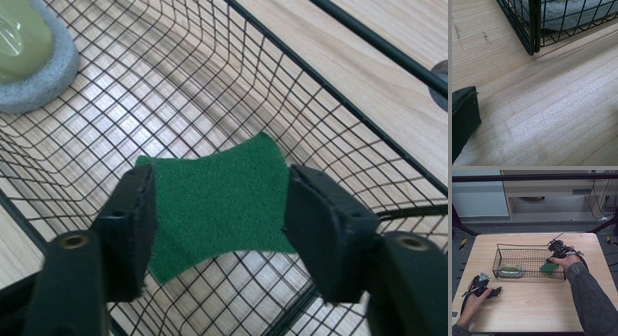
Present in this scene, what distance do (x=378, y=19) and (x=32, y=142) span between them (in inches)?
11.14

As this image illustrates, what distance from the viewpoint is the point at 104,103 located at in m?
0.216

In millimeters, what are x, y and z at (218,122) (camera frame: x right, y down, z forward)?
(-4, -33, 220)

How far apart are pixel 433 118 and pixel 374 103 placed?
0.044 m

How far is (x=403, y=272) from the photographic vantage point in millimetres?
61

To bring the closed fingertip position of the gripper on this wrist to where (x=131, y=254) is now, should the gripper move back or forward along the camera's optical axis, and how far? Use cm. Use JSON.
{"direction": "back", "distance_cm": 4.1}

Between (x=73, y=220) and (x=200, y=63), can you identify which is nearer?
(x=73, y=220)

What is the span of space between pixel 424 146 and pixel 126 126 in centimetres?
21.6

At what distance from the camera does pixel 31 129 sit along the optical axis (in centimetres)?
20.5

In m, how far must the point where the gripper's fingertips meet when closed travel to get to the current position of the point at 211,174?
0.071

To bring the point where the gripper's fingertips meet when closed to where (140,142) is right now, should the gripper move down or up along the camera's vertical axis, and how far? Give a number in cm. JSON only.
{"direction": "up", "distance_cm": 2.7}

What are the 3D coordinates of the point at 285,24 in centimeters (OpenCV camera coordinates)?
(4.7, -11.4, 24.5)

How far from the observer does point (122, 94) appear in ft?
0.718

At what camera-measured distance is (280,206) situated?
0.184 meters

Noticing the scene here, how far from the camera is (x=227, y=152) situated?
7.40 inches

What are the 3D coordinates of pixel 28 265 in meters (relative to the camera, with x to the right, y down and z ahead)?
(-0.126, 0.063, 0.184)

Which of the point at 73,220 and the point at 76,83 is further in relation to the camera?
the point at 76,83

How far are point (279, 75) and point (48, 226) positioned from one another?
19.6cm

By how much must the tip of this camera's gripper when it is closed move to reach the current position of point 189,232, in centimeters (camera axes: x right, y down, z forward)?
(-1.8, 2.8, 6.1)

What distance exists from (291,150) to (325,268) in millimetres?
148

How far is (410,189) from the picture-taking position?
0.736 ft

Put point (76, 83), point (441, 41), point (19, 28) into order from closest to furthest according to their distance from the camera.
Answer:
point (19, 28)
point (76, 83)
point (441, 41)

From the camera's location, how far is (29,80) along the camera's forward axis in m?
0.193

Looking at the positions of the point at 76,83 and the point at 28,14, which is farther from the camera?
the point at 76,83

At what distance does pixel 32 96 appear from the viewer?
0.639 ft

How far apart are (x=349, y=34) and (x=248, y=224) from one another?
0.579ft

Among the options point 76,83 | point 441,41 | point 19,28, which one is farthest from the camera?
point 441,41
